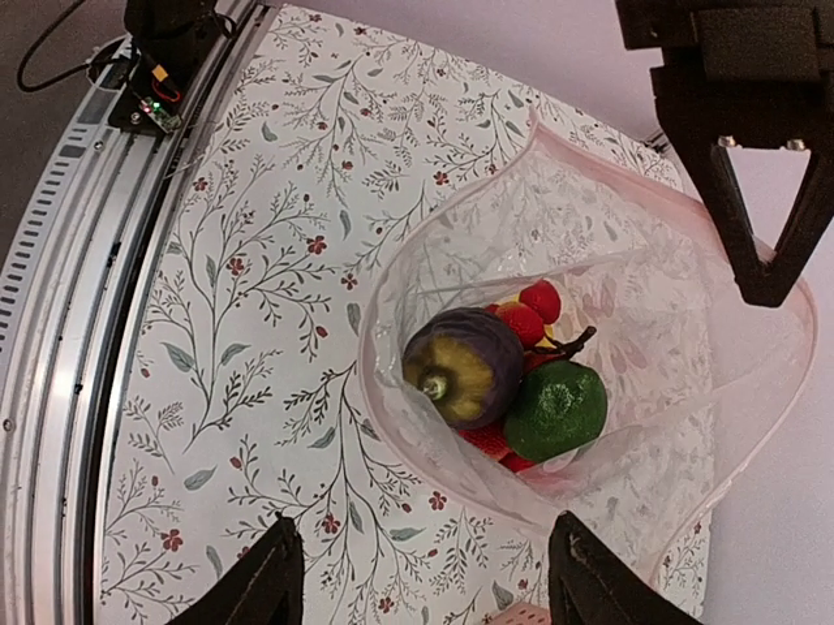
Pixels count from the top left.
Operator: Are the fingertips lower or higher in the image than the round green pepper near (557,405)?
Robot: lower
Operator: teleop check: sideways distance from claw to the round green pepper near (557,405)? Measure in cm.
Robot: 8.3 cm to the right
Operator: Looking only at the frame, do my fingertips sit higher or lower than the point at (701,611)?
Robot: higher
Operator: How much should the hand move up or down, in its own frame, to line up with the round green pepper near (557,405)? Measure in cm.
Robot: 7.5 cm down
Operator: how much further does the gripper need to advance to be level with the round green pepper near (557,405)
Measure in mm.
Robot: 146 mm
